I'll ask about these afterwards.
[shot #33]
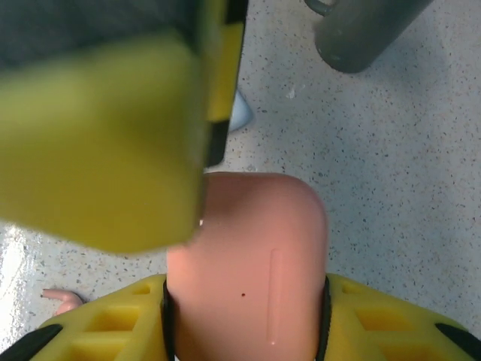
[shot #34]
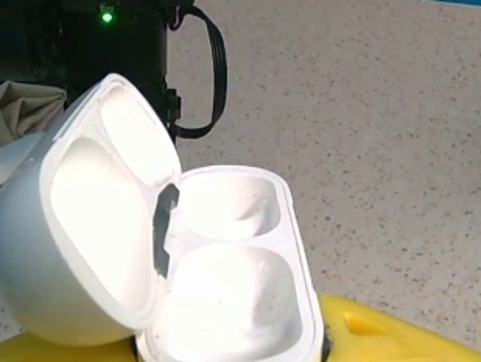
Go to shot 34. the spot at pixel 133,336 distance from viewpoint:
6.9 centimetres
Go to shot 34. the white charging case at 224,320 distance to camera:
7.2 centimetres
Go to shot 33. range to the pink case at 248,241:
7.2 centimetres
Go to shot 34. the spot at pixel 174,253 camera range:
7.9 centimetres
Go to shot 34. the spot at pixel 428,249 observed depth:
42.3 centimetres
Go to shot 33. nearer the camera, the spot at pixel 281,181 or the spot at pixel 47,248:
The spot at pixel 281,181
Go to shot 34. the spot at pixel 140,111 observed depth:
9.6 centimetres
